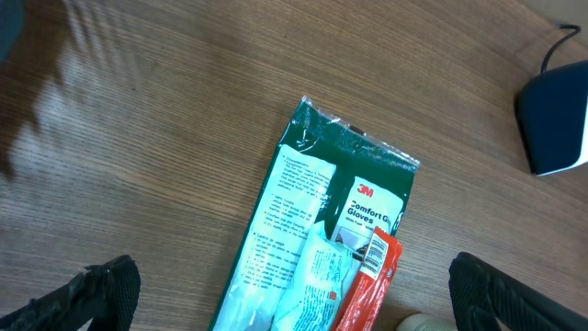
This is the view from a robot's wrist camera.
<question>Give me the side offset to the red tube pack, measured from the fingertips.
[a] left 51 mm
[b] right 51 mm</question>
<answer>[b]</answer>
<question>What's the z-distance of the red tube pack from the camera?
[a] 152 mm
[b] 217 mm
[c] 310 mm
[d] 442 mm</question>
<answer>[b]</answer>
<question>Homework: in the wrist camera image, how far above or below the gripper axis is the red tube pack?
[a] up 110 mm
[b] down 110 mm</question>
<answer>[b]</answer>
